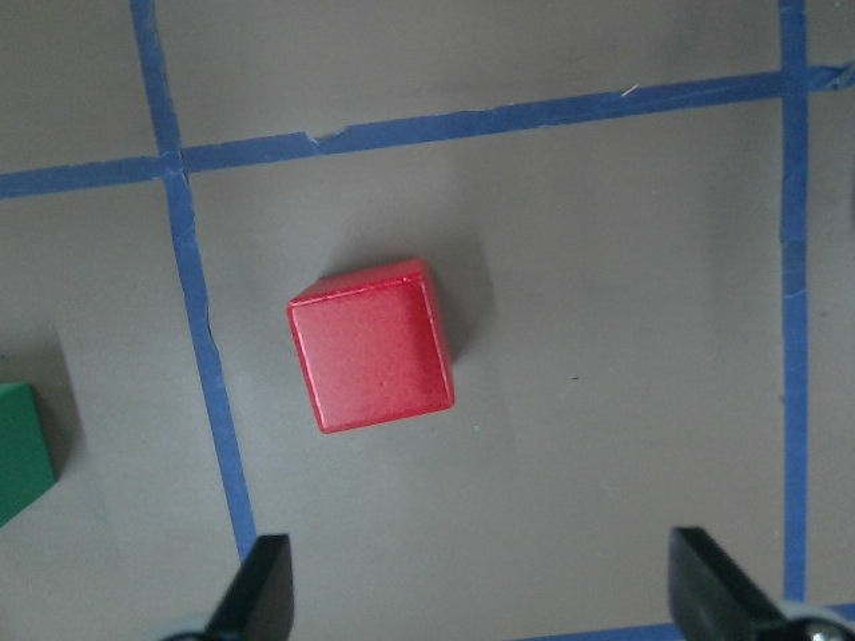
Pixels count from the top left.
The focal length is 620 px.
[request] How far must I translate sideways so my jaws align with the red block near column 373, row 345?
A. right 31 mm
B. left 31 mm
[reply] B
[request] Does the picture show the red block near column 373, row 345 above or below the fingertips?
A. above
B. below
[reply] A
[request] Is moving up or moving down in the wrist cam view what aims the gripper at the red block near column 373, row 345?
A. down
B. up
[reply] B
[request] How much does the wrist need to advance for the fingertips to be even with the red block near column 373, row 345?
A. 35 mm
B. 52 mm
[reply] B
